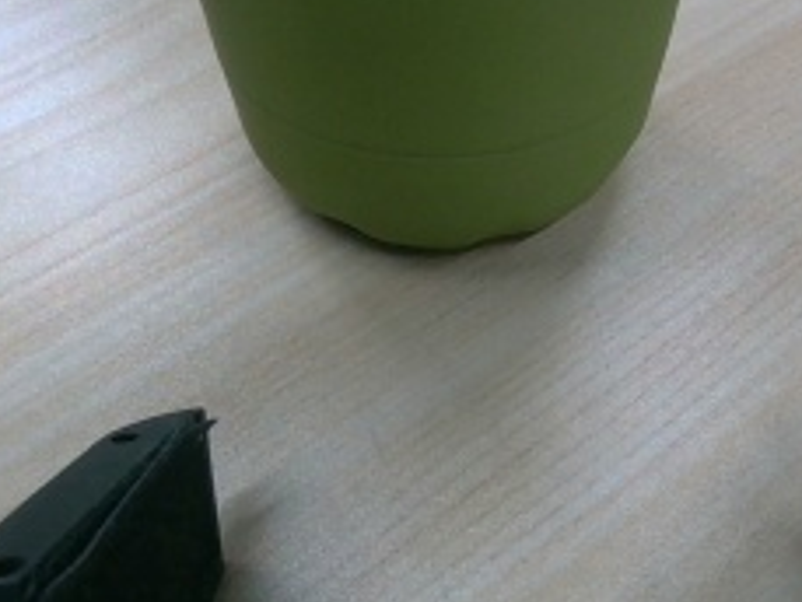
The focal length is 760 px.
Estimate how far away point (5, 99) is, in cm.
14.5
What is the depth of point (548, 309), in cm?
12.3
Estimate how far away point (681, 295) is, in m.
0.124
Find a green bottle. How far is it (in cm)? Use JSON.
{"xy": [439, 89], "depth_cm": 9.4}
